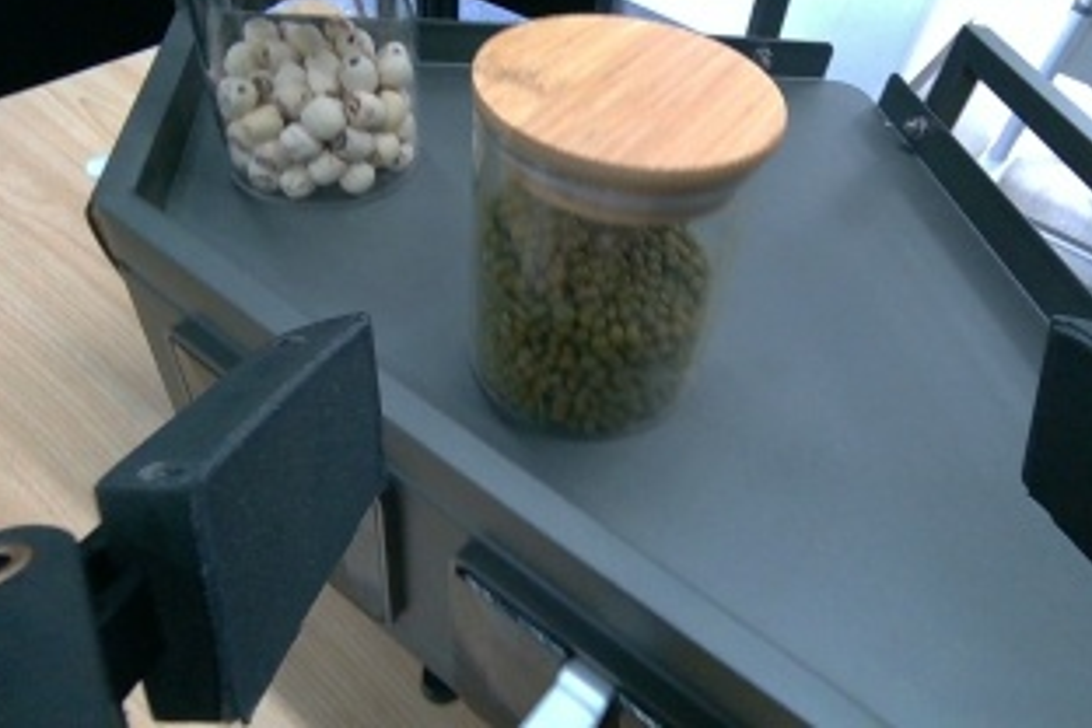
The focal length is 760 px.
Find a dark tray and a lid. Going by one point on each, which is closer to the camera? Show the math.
Dark tray: pixel (810, 519), depth ≈ 19.3 cm
Lid: pixel (635, 110), depth ≈ 15.3 cm
Depths: 15.3 < 19.3
Closer: lid
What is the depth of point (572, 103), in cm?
15.1
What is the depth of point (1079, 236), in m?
1.629
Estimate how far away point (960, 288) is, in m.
0.270
